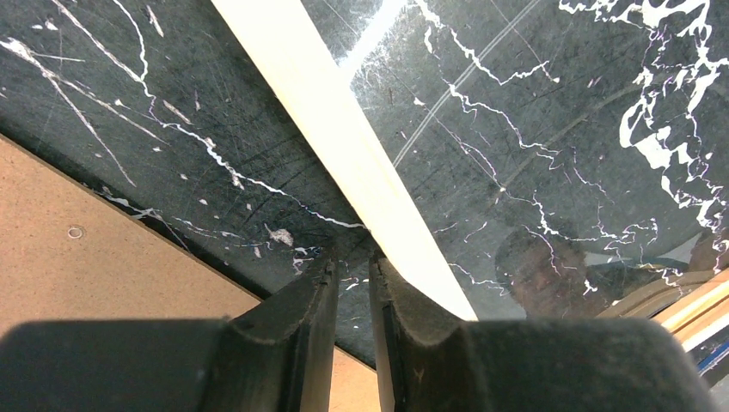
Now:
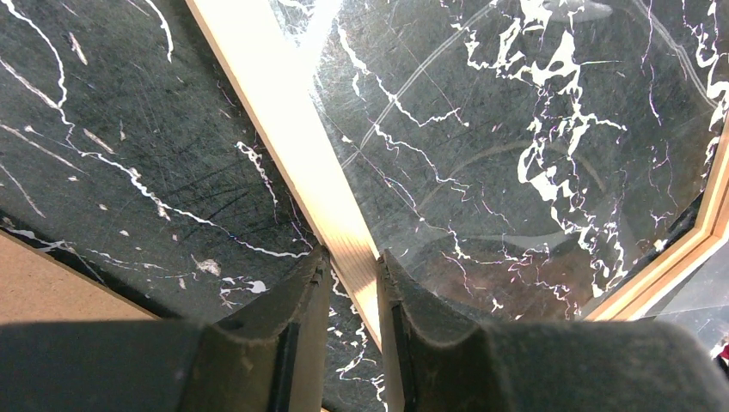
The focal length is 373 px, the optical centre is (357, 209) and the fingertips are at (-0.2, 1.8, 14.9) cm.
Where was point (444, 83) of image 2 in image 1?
[530, 32]
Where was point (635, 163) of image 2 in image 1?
out of view
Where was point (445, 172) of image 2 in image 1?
[530, 136]
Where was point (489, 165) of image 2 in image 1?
[583, 127]
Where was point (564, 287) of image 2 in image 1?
[676, 270]
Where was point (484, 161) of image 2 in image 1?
[577, 123]
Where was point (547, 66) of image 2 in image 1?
[663, 2]
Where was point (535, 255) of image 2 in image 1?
[638, 232]
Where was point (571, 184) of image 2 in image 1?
[690, 148]
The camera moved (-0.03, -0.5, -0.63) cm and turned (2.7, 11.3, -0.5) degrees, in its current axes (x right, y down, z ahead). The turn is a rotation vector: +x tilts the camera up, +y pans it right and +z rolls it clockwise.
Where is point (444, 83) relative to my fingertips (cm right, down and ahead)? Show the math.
Same point in image 1: (530, 32)
Lens distortion: small
Corrected for the turn = (530, 32) rotated by (-2.7, -11.3, 0.5) degrees = (446, 65)
Disparity in y = 65 − 83 = -18 px
Pixels from centre = 65 − 209 = -144 px
Depth = (focal length × move down − pixels from centre × move ahead) ÷ disparity = (373 × (-0.5) − (-144) × (-0.63)) ÷ (-18) = (-186.5 − 90.72) ÷ (-18) = -277.22 ÷ (-18) = 15.4 cm
Right of the camera = (x − centre x) × depth ÷ focal length = (444 − 357) × 15.4 ÷ 373 = 3.6 cm
Down from the camera = (y − centre y) × depth ÷ focal length = (83 − 209) × 15.4 ÷ 373 = -5.2 cm
From the fingertips = (right, down, depth) − fingertips = (3.6, -5.2, 15.4) − (-0.2, 1.8, 14.9) = (3.8, -7.0, 0.5) cm
Between the fingers? no
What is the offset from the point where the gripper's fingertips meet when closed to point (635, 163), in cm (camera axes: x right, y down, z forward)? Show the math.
Same point in image 1: out of view, so can't triangulate
Depth by eye ≈ 24.8 cm
Right of the camera ≈ 18.8 cm
Down from the camera ≈ -3.1 cm
From the fingertips = (right, down, depth) − fingertips = (18.8, -3.1, 24.8) − (-0.2, 1.8, 14.9) = (19.0, -4.9, 9.9) cm
Between the fingers? no
